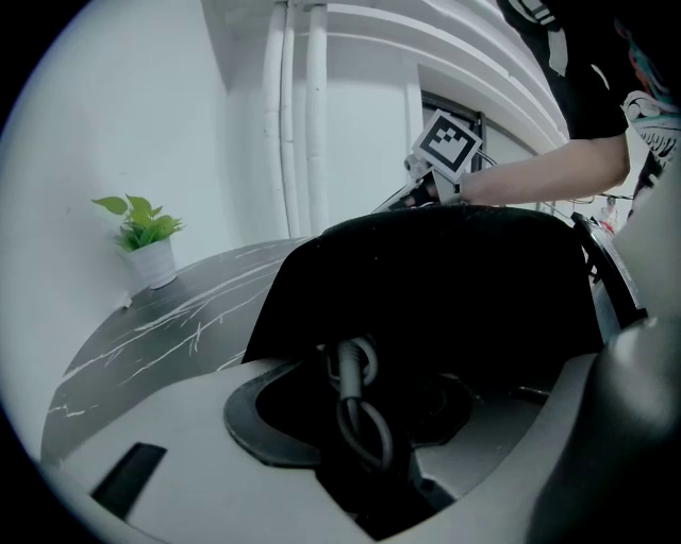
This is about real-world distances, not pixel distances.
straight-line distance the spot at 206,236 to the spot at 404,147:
43.9 in
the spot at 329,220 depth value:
28.7 in
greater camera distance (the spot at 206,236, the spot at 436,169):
the spot at 206,236
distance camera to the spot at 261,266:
12.6 in
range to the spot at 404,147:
30.4 in
